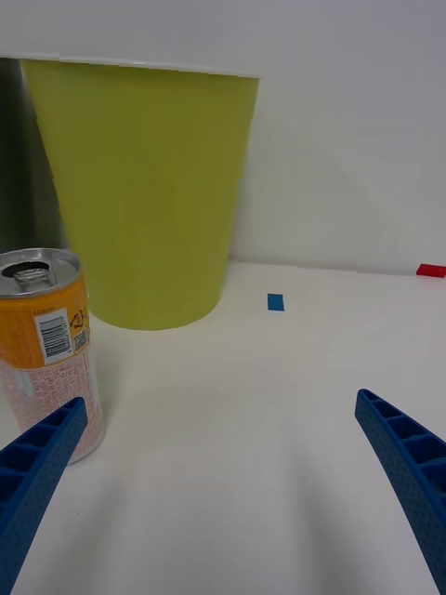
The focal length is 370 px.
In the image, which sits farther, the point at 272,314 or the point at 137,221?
the point at 272,314

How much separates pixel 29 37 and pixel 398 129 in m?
0.436

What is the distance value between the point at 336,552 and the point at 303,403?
11.1cm

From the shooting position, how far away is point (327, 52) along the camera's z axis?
400 millimetres

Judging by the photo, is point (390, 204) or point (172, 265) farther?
point (390, 204)

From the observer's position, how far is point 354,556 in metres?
0.205

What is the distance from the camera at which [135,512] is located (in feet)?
0.708

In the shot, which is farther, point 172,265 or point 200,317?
point 200,317

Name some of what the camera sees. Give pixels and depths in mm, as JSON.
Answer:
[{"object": "orange can", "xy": [46, 350], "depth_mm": 186}, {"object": "light green bin", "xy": [138, 186], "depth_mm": 285}]

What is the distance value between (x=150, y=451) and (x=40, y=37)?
1.465ft

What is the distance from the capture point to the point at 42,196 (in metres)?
0.438

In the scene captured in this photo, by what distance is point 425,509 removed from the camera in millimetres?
91

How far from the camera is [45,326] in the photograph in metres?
0.179

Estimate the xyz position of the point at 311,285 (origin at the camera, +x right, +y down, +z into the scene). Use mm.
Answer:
(118, -16, 478)

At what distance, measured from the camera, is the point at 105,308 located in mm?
364

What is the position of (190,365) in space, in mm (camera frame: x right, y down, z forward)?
(-28, 61, 330)

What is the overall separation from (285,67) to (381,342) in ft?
1.061

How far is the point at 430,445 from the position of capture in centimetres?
11.0
